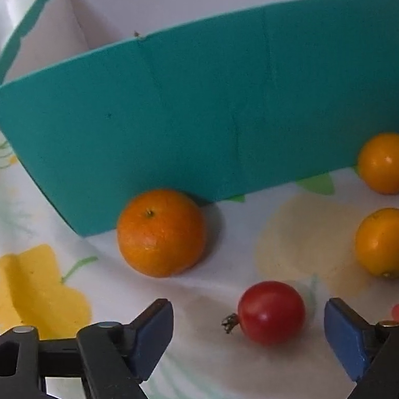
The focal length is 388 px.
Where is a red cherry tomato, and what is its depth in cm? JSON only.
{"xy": [272, 312], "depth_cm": 15.4}
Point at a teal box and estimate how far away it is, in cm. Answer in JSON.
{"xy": [246, 98], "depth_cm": 16.7}
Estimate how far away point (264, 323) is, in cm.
15.4
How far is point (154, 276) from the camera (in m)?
0.185
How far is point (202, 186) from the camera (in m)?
0.207
